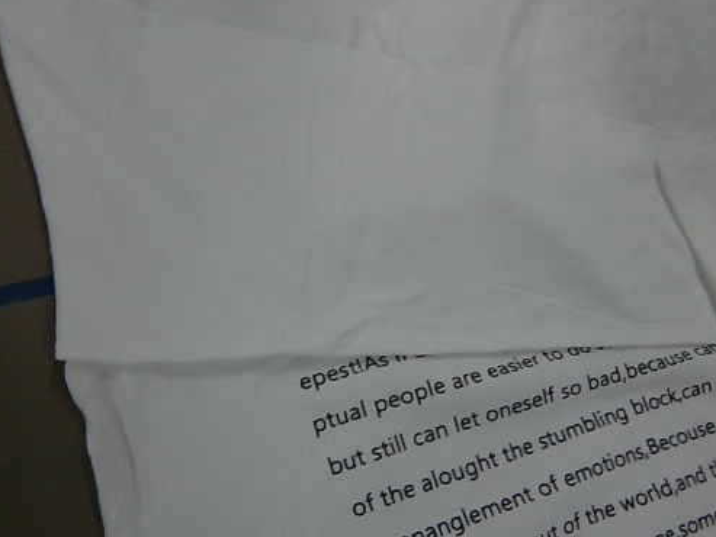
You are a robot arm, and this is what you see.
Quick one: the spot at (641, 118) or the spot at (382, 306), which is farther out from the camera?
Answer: The spot at (641, 118)
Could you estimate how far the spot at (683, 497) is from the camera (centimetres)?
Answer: About 33.5 cm
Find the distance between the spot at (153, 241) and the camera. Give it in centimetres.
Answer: About 33.3 cm
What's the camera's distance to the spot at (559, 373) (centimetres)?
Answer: About 34.4 cm
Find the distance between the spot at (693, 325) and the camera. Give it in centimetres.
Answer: About 36.1 cm
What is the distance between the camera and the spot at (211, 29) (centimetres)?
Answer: About 37.6 cm
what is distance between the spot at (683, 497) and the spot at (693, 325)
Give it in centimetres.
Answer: About 9.0 cm
